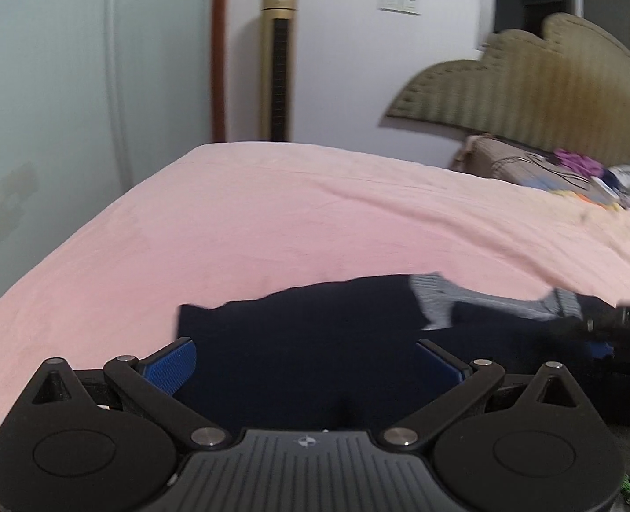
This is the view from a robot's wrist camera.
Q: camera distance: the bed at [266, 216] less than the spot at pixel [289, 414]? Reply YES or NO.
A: NO
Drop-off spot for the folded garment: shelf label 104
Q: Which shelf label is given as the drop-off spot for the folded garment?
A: The drop-off spot is shelf label 104.
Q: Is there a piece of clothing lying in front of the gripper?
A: Yes, there is.
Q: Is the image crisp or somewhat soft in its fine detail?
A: Somewhat soft
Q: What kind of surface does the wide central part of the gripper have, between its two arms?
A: Ridged, with parallel grooves
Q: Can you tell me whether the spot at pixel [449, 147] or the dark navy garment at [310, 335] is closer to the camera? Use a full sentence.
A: In the comparison between the spot at pixel [449, 147] and the dark navy garment at [310, 335], the closer to the camera is the dark navy garment at [310, 335].
